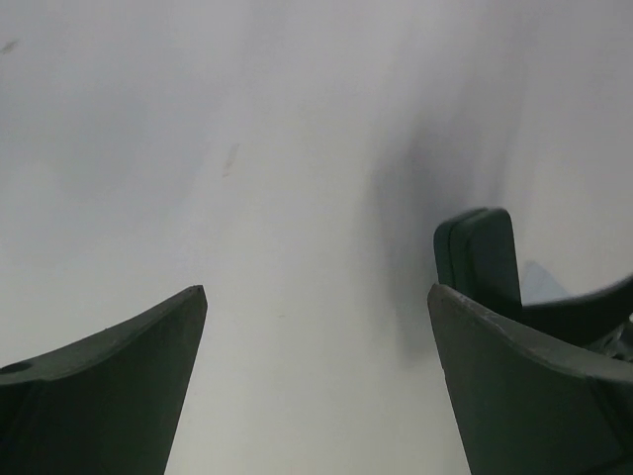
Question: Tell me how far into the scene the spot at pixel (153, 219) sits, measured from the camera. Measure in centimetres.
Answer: 26

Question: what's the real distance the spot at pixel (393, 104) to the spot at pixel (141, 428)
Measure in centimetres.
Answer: 30

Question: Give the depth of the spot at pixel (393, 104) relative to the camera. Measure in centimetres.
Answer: 33

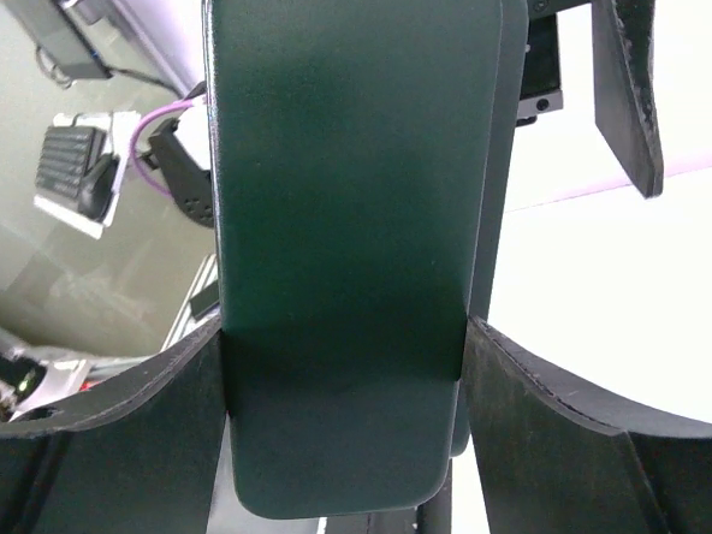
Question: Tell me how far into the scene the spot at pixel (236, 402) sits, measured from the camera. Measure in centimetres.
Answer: 13

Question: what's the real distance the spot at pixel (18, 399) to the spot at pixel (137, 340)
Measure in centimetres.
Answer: 139

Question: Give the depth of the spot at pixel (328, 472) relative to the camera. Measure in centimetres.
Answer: 15

